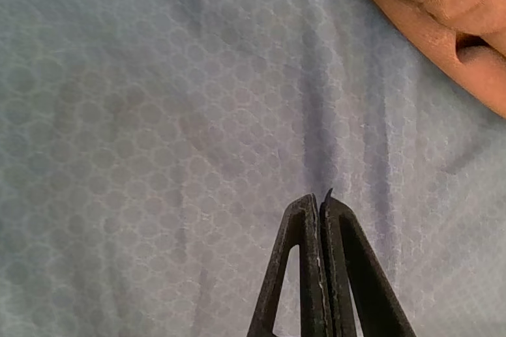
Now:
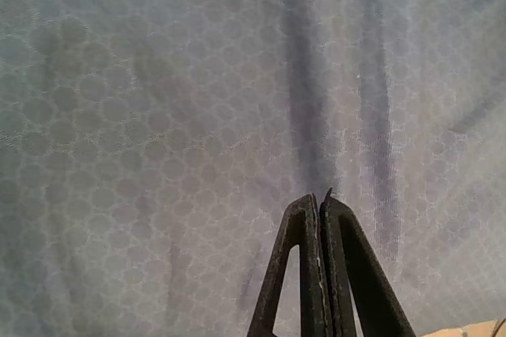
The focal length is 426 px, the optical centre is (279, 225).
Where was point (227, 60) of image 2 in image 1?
[253, 115]
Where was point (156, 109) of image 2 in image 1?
[195, 155]
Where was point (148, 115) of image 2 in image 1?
[188, 160]
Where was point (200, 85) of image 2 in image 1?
[231, 135]
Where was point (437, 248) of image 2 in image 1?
[431, 275]
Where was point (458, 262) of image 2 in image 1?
[450, 288]
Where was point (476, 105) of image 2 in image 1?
[466, 150]
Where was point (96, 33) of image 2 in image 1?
[150, 95]
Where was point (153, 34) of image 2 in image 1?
[195, 95]
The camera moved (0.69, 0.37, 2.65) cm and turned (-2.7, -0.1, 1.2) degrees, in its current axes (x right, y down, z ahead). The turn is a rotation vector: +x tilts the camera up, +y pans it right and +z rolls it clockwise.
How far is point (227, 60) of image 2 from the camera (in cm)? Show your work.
Same point in image 1: (253, 115)
Lens distortion: small
With the camera's turn undone = (253, 115) rotated by (2.7, 0.1, -1.2) degrees = (251, 94)
Shift in y = 94 − 60 = 34 px
Pixels from centre = 94 − 225 = -131 px
Depth = (focal length × move down − pixels from centre × move ahead) / shift = (426 × 0.37 − (-131) × 2.65) / 34 = (157.62 − (-347.15)) / 34 = 504.77 / 34 = 14.8 cm
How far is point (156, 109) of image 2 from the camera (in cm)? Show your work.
Same point in image 1: (195, 155)
Lens distortion: small
With the camera's turn undone = (195, 155) rotated by (2.7, 0.1, -1.2) degrees = (193, 136)
Shift in x = 193 − 156 = 37 px
Pixels from centre = 193 − 279 = -86 px
Depth = (focal length × move right − pixels from centre × move ahead) / shift = (426 × 0.69 − (-86) × 2.65) / 37 = (293.94 − (-227.9)) / 37 = 521.84 / 37 = 14.1 cm
